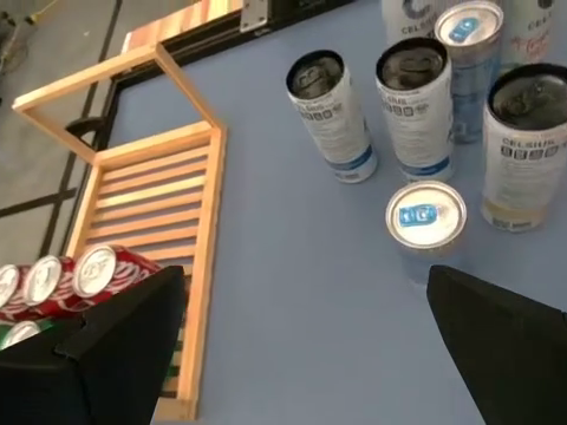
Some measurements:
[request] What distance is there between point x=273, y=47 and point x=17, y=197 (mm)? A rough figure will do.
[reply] approx. 2058 mm
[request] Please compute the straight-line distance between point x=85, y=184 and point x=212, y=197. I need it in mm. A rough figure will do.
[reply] approx. 265 mm
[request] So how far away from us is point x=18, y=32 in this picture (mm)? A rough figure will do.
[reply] approx. 3199 mm
